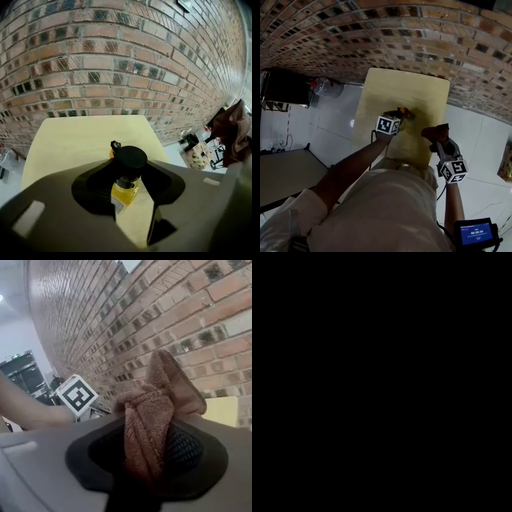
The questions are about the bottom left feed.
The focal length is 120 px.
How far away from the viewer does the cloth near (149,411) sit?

approx. 90mm

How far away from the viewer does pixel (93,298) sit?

approx. 613mm

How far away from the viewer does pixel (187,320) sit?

approx. 323mm

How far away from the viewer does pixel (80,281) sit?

approx. 607mm

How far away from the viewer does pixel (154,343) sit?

approx. 491mm

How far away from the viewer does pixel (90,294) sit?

approx. 609mm

